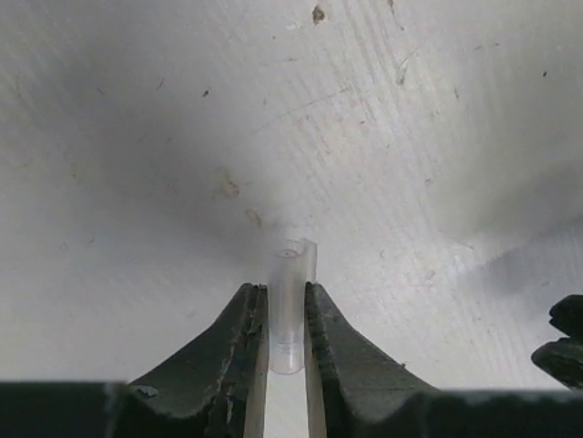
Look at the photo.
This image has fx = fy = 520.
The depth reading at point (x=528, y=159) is 16.2 cm.
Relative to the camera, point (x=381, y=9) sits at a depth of 13.5 cm.
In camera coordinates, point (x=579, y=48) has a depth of 14.7 cm.
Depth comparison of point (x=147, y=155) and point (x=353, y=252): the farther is point (x=353, y=252).
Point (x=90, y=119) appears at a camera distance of 13.7 cm.
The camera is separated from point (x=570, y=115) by 15.7 cm.
